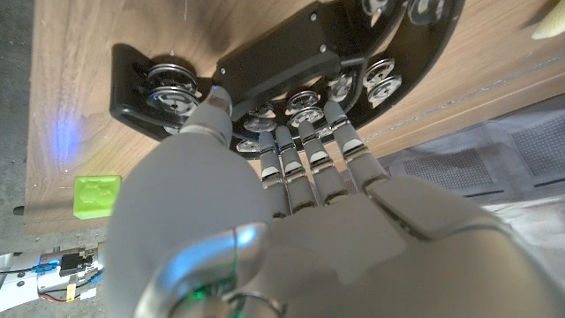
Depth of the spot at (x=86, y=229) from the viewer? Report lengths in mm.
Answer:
704 millimetres.
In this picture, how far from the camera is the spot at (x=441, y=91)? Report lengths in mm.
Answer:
299 millimetres.
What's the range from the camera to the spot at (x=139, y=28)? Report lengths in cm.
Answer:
12.5 centimetres.
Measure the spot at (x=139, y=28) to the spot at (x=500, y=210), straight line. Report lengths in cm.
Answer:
71.7 centimetres.
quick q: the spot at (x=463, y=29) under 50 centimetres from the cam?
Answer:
Yes.
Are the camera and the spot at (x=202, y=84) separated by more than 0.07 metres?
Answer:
Yes.
